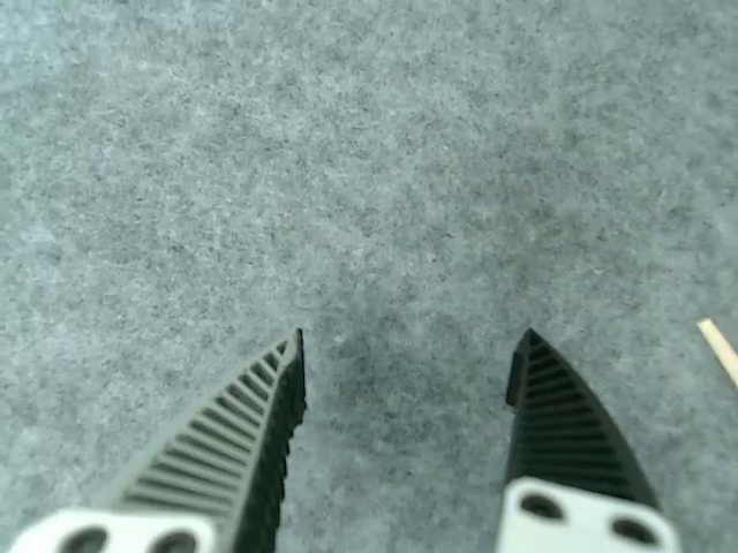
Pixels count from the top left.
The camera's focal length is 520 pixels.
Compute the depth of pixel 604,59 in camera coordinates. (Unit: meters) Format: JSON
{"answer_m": 0.178}
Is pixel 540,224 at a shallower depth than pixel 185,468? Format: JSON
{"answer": false}
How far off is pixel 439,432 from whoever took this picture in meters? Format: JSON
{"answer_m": 0.154}
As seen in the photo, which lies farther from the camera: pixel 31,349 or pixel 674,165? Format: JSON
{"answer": "pixel 674,165"}
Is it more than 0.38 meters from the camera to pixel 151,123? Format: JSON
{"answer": false}
